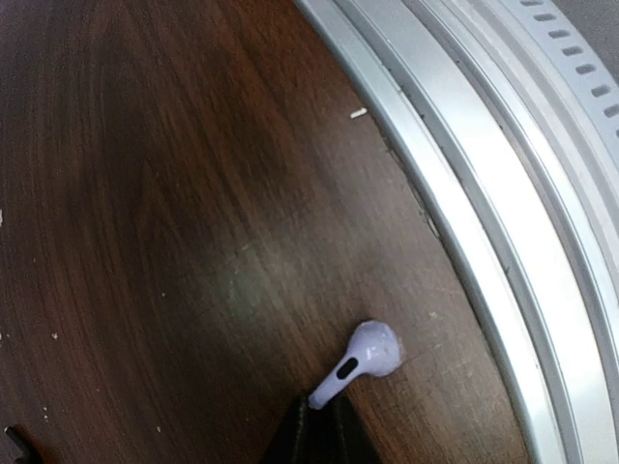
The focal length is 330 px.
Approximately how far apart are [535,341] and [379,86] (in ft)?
0.35

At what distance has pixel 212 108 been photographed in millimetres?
112

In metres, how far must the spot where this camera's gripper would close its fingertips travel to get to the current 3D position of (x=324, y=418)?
0.004

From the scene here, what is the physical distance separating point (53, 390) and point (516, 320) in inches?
7.41

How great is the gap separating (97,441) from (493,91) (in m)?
0.21

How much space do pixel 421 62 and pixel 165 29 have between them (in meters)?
0.12

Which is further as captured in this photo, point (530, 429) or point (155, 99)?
point (155, 99)

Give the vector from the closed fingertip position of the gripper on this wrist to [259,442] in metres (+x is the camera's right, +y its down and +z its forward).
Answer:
(-0.021, 0.014, 0.001)

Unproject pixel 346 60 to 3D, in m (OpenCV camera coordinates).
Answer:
(0.011, -0.070, 0.112)

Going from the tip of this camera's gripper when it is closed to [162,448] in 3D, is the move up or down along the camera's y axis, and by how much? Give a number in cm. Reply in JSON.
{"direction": "down", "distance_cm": 2.4}

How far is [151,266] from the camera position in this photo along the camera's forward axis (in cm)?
10.5

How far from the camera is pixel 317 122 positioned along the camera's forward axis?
0.11 m

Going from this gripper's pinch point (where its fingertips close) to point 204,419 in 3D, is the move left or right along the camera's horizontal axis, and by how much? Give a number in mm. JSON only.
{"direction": "left", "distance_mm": 40}

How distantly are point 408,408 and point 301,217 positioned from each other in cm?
7.2

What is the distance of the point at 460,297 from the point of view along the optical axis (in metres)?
0.10

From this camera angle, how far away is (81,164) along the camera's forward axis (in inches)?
4.50

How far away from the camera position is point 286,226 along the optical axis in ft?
0.34

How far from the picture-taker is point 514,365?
0.09 metres

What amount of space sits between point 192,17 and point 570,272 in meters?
0.19

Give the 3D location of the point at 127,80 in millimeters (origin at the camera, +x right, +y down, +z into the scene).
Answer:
(-87, -73, 119)

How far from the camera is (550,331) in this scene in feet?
0.30

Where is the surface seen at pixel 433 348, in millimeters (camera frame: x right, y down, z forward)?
(37, 34, 96)

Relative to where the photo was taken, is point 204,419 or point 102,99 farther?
point 102,99

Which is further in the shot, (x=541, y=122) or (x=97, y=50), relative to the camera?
(x=97, y=50)

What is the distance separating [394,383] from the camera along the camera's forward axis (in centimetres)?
9.5
